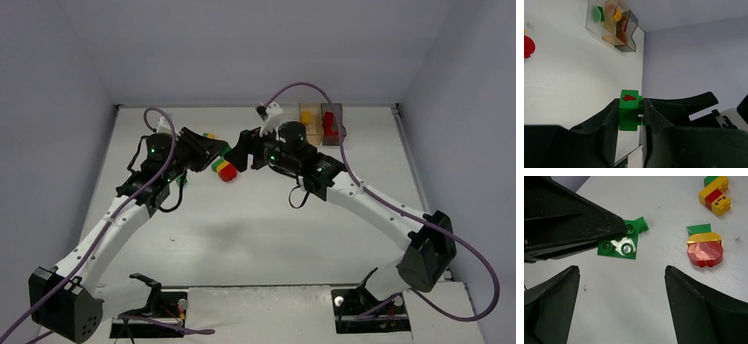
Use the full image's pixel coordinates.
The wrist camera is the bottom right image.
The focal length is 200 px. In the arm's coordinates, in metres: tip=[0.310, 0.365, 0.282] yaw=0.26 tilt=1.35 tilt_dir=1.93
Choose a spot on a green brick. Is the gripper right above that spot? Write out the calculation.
Green brick: at (622, 243)
Going straight down, the gripper lands at: (682, 314)
Gap right in the picture ≈ 0.001 m
Gap up in the picture ≈ 0.022 m
Picture right, in the arm's axes = (cos(yaw), sin(yaw)) = (cos(0.26), sin(0.26)) = (0.966, 0.257)
Picture up, in the arm's axes = (-sin(yaw), cos(yaw)) = (-0.257, 0.966)
Move = gap right * picture right + gap up * picture up = 0.001 * (0.966, 0.257) + 0.022 * (-0.257, 0.966) = (-0.005, 0.022) m
Goal = tip + move = (0.310, 0.365) + (-0.005, 0.022) = (0.305, 0.387) m
Length of the move = sqrt((-0.005)^2 + 0.022^2) = 0.023 m
Lined up (within 0.02 m)? 0.023 >= 0.02, so no
